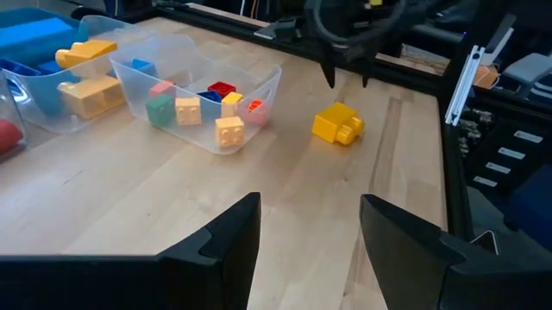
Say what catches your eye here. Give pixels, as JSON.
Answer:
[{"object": "small clear tub", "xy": [258, 102]}]

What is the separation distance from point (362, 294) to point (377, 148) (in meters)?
0.229

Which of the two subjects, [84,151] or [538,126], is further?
[538,126]

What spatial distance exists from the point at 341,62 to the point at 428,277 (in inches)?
24.25

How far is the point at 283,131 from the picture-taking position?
41.6 centimetres

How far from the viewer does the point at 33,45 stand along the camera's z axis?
1.297 ft

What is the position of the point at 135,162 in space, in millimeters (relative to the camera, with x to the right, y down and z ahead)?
(-169, 5, 330)

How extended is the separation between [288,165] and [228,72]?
0.220 meters

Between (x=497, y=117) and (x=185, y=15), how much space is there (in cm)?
75.4

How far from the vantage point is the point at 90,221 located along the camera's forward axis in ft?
0.867

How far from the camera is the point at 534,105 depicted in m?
0.535

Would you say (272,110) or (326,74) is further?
(272,110)

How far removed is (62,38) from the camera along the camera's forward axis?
42.7cm

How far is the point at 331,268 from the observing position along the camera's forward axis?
10.32 inches

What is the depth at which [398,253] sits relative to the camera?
0.249 ft

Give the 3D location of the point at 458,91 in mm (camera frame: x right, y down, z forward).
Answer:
(327, -121, 504)

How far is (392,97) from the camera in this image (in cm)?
55.2
